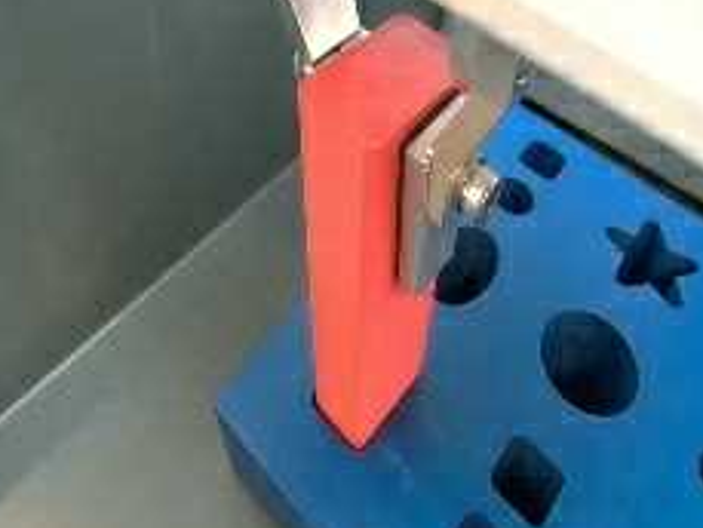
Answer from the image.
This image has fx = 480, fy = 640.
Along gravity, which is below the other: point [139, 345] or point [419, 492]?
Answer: Point [139, 345].
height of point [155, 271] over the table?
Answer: 0 inches.
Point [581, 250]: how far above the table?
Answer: 2 inches.
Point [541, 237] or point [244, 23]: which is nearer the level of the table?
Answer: Point [541, 237].
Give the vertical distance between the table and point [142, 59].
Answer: 3 inches.
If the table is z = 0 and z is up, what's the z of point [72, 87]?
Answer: 3 inches.
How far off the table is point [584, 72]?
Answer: 7 inches.
